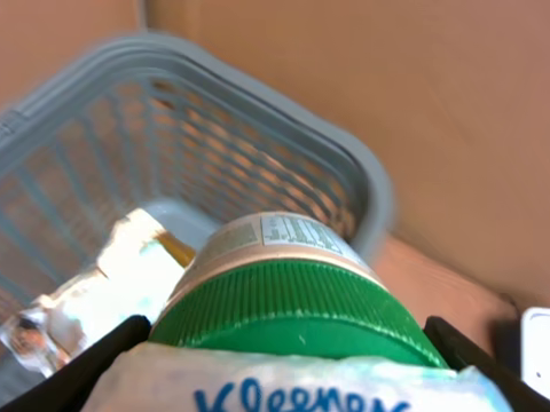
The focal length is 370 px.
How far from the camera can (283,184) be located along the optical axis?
16.26 inches

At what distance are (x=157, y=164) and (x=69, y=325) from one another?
0.696 feet

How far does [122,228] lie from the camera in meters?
0.50

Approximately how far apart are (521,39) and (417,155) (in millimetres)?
186

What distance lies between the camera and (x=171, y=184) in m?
0.52

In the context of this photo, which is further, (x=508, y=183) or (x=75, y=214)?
(x=508, y=183)

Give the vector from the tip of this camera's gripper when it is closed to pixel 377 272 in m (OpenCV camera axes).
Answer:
(0.167, 0.075, 0.509)

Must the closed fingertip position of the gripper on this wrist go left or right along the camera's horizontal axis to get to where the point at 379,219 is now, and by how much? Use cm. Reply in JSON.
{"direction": "right", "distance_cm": 8.7}

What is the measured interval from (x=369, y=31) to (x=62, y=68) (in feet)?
1.04

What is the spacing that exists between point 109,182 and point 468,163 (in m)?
0.44

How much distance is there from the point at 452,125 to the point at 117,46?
14.95 inches

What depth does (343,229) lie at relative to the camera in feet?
1.18

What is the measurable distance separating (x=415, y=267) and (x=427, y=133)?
0.820 ft

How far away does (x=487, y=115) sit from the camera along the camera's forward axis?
16.37 inches

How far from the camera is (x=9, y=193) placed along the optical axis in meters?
0.30

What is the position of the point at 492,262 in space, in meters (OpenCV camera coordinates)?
(0.342, 0.089, 0.580)

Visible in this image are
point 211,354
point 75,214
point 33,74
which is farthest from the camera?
point 33,74

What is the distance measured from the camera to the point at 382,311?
0.238 ft

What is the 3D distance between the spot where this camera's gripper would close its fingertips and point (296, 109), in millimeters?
284

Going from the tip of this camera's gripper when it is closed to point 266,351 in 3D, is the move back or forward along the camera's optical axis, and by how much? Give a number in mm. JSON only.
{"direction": "back", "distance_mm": 31}

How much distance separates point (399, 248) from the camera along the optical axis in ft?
2.09

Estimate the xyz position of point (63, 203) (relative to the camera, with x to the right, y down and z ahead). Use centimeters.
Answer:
(-21.1, -0.3, 37.2)

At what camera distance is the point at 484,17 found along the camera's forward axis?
35.1 cm

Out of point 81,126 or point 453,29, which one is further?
point 453,29

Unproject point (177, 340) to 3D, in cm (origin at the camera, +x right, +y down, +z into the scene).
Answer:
(-1.7, 2.4, 6.6)

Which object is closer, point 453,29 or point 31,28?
point 453,29

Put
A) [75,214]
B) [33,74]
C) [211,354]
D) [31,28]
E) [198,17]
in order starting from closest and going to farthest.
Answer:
[211,354] < [75,214] < [31,28] < [33,74] < [198,17]
